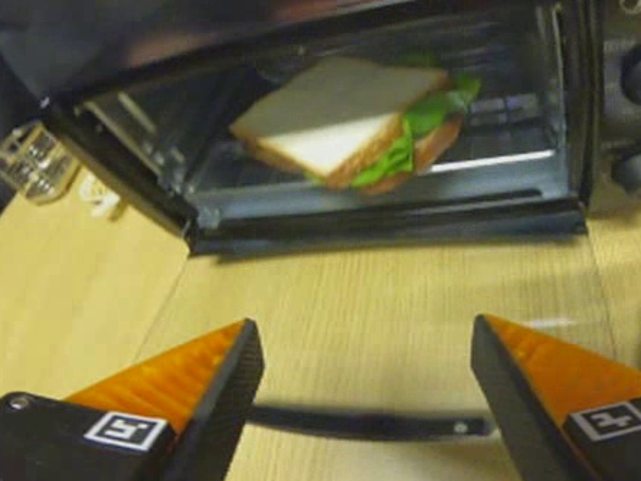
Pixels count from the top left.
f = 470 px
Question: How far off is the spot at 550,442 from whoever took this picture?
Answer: It's roughly 7.9 centimetres from the lens.

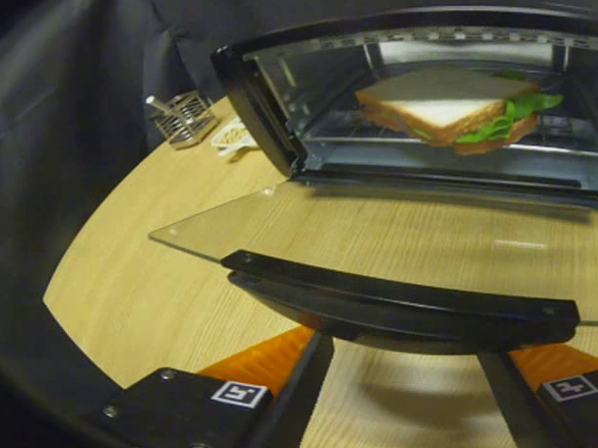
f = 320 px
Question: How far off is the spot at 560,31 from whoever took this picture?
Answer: It's roughly 10.6 centimetres from the lens.

